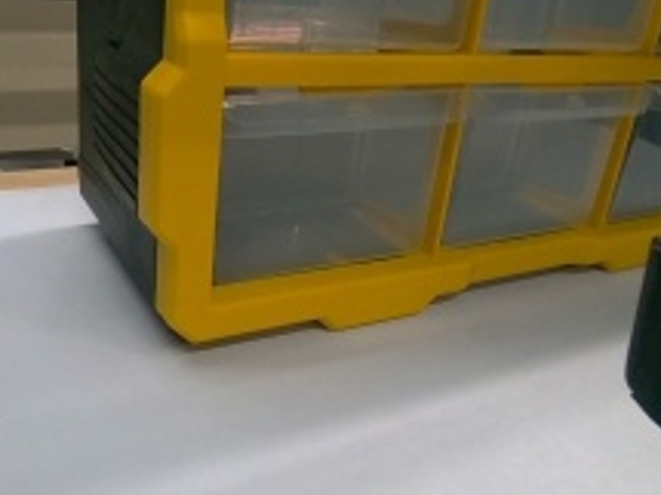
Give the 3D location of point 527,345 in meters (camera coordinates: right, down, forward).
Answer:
(0.086, 0.044, 0.315)

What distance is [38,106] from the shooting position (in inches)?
52.24

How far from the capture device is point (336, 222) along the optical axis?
0.296 metres

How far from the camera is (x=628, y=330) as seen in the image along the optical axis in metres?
0.341

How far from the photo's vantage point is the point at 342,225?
29.8cm

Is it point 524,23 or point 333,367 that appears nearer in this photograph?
point 333,367

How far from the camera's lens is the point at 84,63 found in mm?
319

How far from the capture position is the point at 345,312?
299 millimetres

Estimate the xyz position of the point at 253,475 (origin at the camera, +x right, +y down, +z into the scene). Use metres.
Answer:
(-0.025, 0.072, 0.213)

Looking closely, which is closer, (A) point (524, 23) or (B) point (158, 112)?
(B) point (158, 112)

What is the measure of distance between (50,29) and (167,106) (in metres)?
1.253

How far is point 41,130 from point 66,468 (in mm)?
1308

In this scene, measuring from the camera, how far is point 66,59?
1326 mm

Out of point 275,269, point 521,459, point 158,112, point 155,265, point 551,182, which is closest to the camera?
point 158,112

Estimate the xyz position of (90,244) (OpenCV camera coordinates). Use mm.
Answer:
(-130, -2, 347)

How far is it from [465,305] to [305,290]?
9.7cm

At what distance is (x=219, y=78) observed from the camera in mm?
222

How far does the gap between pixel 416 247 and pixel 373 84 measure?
93 mm

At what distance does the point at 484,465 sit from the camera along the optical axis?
236 mm

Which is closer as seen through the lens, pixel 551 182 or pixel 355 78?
pixel 355 78

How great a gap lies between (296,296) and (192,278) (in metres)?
0.050

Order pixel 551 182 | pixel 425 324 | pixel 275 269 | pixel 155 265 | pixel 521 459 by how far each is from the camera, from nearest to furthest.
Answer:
1. pixel 521 459
2. pixel 155 265
3. pixel 275 269
4. pixel 425 324
5. pixel 551 182

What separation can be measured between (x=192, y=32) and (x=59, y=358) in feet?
0.447
